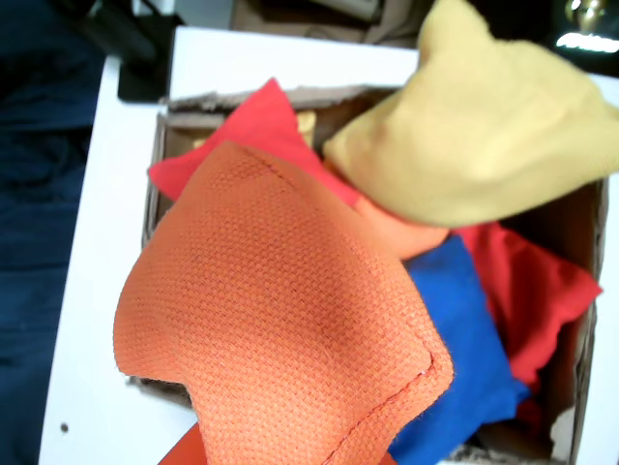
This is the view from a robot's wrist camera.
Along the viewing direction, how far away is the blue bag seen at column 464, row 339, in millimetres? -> I'd estimate 145 millimetres.
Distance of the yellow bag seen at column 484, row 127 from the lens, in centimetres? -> I'd say 10.8 centimetres.
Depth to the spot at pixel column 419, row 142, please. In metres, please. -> Looks like 0.113 metres.
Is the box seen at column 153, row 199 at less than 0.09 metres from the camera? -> No.
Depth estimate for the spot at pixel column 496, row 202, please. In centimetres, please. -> About 12.6 centimetres.
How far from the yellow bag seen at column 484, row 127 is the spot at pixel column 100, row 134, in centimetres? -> ~25.5 centimetres
